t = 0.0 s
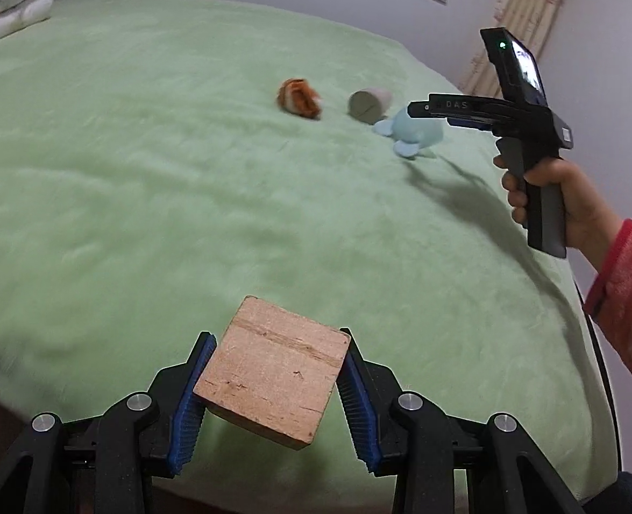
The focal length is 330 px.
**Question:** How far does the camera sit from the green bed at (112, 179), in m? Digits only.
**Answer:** 0.212

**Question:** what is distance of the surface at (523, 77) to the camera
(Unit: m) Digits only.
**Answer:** 0.232

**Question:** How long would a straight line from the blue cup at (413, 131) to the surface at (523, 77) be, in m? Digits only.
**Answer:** 0.172

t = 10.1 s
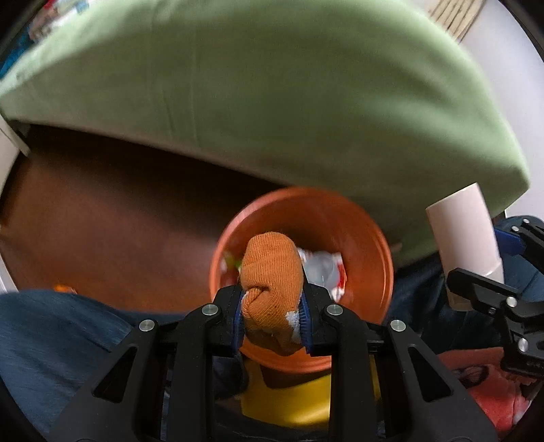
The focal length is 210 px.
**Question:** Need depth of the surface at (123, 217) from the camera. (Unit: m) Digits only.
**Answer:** 0.447

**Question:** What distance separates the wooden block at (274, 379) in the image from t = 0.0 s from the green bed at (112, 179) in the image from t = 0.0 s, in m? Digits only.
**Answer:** 0.211

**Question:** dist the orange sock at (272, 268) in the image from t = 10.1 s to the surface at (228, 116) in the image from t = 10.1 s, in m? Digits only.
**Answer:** 0.148

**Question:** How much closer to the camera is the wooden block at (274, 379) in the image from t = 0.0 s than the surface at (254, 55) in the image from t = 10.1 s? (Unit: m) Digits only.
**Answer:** 0.027

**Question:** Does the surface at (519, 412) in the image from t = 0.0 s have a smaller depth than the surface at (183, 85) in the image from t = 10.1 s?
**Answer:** No

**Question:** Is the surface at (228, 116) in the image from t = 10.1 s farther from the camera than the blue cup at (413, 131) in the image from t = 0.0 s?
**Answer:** No

